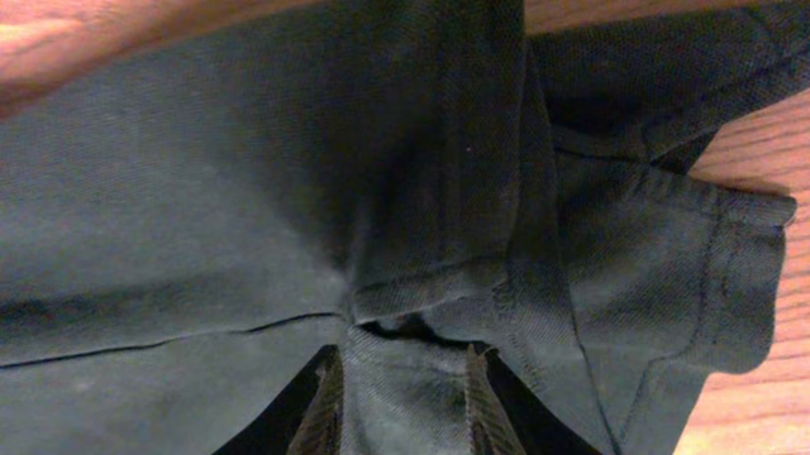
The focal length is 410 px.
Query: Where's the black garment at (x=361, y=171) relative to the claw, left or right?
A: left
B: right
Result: A
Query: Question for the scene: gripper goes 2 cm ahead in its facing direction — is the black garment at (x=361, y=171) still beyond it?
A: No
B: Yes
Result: B
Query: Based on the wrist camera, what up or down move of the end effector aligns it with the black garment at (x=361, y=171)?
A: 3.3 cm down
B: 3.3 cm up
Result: B
